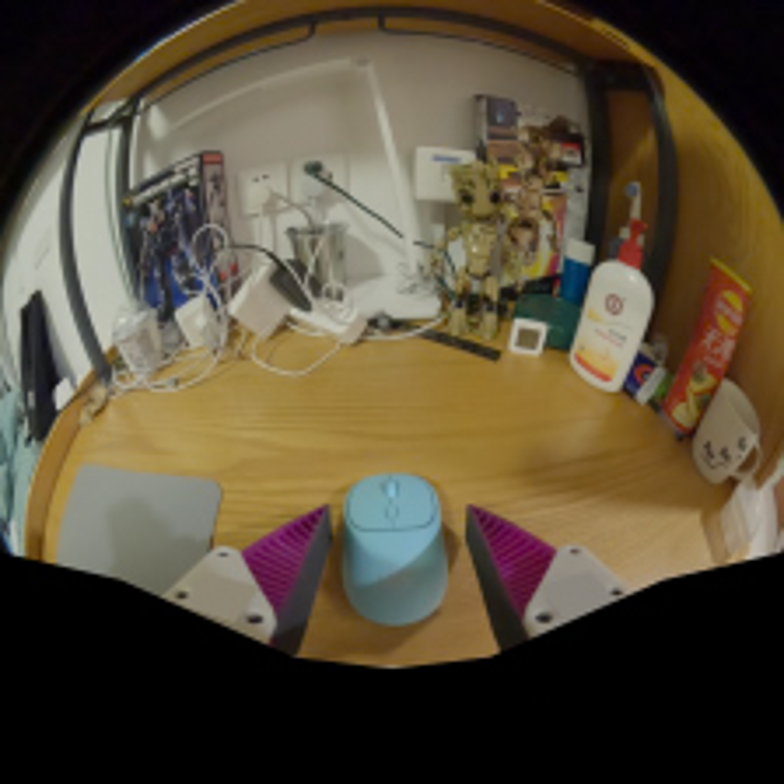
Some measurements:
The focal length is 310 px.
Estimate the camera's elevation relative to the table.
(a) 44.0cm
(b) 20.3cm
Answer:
(b)
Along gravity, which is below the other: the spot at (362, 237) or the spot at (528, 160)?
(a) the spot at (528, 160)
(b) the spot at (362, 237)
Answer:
(b)
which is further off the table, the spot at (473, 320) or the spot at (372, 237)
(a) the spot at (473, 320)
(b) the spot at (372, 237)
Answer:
(b)
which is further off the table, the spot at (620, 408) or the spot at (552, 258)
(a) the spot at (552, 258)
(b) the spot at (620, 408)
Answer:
(a)
